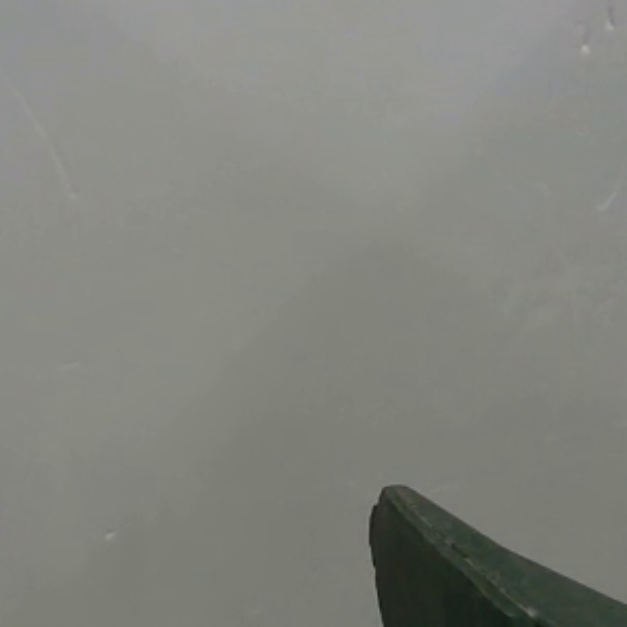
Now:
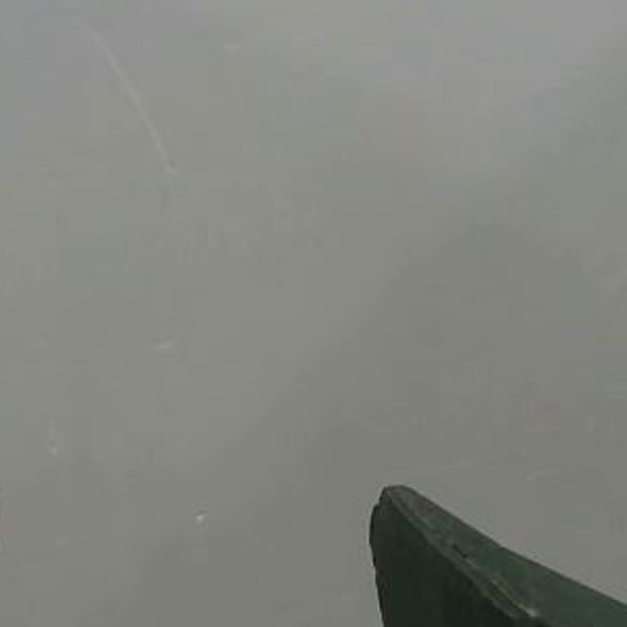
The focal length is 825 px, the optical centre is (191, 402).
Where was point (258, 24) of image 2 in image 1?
[156, 53]
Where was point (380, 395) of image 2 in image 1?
[284, 414]
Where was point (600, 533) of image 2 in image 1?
[501, 545]
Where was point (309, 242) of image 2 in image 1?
[211, 265]
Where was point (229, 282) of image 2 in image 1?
[132, 304]
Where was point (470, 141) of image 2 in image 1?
[366, 169]
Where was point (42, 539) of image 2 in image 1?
out of view
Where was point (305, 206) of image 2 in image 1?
[206, 231]
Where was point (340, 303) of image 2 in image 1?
[243, 324]
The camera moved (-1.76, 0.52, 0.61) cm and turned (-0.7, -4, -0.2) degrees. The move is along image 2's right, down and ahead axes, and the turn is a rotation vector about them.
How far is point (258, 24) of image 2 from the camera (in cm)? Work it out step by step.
In image 1: (156, 53)
Lens distortion: small
With the camera's turn undone = (156, 53) rotated by (0.7, 4, 0.2) degrees = (215, 41)
Shift in x = 215 - 258 = -43 px
Pixels from centre = 215 - 191 = 24 px
Depth = (focal length * move right - pixels from centre * move ahead) / shift = (825 * (-1.76) - 24 * 0.61) / (-43) = (-1452 - 14.64) / (-43) = -1466.64 / (-43) = 34.1 cm
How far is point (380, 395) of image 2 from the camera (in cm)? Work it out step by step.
In image 1: (284, 414)
Lens distortion: small
With the camera's turn undone = (284, 414) rotated by (0.7, 4, 0.2) degrees = (343, 404)
Shift in x = 343 - 380 = -37 px
Pixels from centre = 343 - 191 = 152 px
Depth = (focal length * move right - pixels from centre * move ahead) / shift = (825 * (-1.76) - 152 * 0.61) / (-37) = (-1452 - 92.72) / (-37) = -1544.72 / (-37) = 41.7 cm
